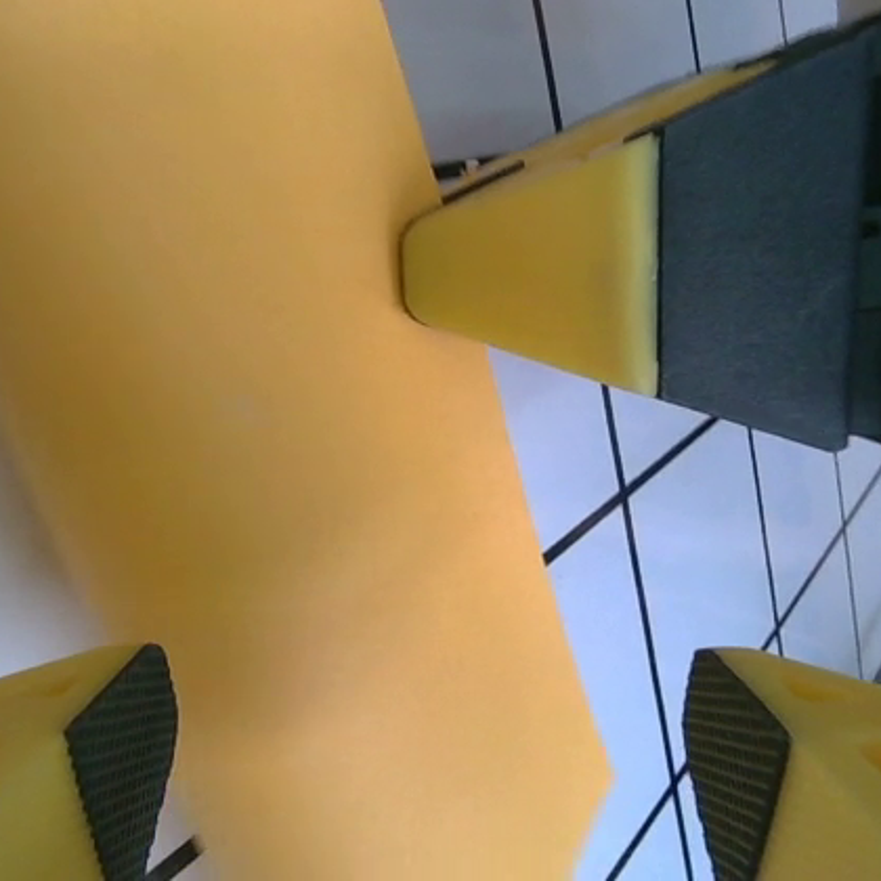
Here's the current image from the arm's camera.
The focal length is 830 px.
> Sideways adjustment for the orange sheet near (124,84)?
1.5 inches to the left
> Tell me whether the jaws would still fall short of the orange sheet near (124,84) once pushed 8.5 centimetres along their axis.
no
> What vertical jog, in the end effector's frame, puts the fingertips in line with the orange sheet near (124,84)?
2.4 inches up
